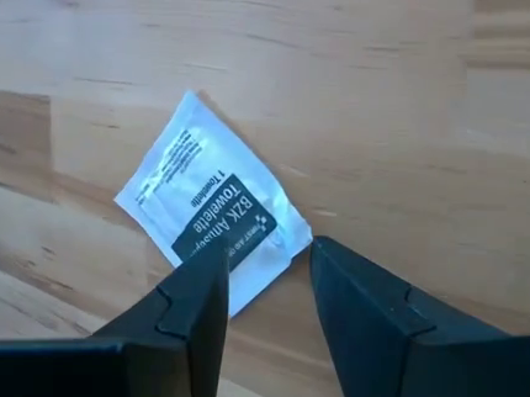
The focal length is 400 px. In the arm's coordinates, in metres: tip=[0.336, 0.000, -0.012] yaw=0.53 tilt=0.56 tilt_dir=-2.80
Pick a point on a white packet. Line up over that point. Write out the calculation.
White packet: pixel (201, 195)
Going straight down, the gripper lands at: (276, 252)
Offset right in the picture ≈ -0.024 m
Offset up in the picture ≈ 0.013 m
Picture right, in the arm's axes = (cos(yaw), sin(yaw)) = (cos(0.53), sin(0.53)) = (0.863, 0.506)
Picture up, in the arm's axes = (-sin(yaw), cos(yaw)) = (-0.506, 0.863)
Move = offset right × picture right + offset up × picture up = -0.024 × (0.863, 0.506) + 0.013 × (-0.506, 0.863) = (-0.027, -0.001) m
Goal = tip + move = (0.336, 0.000) + (-0.027, -0.001) = (0.309, -0.001) m
Distance to move = √((-0.027)² + (-0.001)²) = 0.027 m
Lined up to begin with (within 0.02 m)? 0.027 ≥ 0.02, so no
